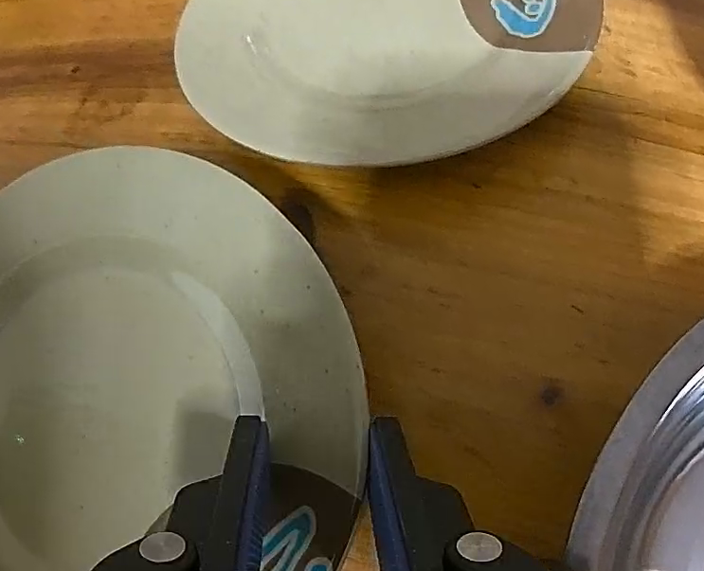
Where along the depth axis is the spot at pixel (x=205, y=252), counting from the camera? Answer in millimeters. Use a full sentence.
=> Seen from the camera, the spot at pixel (x=205, y=252) lies at a depth of 145 mm.
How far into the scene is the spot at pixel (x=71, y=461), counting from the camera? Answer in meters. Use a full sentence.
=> The range from the camera to the spot at pixel (x=71, y=461) is 0.144 m.
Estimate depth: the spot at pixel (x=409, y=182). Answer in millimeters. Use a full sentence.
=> Relative to the camera, the spot at pixel (x=409, y=182) sits at a depth of 171 mm.
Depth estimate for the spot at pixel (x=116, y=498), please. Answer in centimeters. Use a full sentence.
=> Along the camera's viewing axis, the spot at pixel (x=116, y=498) is 13.8 cm out.
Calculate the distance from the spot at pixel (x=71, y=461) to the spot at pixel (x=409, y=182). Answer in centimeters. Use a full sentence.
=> The vector from the spot at pixel (x=71, y=461) to the spot at pixel (x=409, y=182) has a length of 12.8 cm.
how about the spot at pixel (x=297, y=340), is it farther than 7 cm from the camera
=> yes
